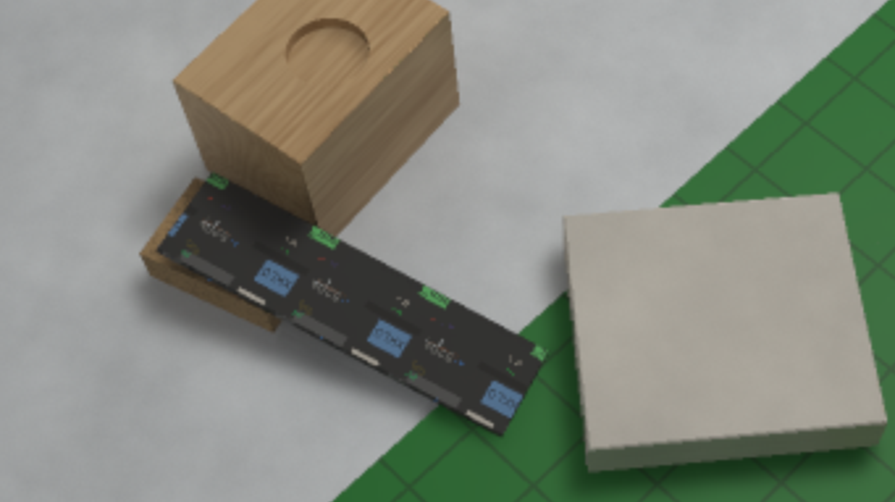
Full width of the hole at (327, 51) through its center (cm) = 3.4
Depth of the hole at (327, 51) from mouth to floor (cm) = 0.6
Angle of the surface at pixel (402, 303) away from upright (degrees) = 80
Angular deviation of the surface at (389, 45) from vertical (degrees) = 89
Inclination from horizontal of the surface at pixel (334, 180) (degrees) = 90
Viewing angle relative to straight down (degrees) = 30
